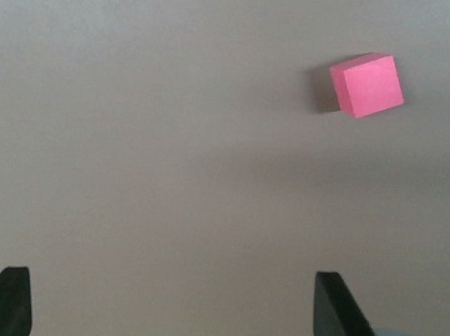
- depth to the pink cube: 55 cm
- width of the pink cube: 7 cm
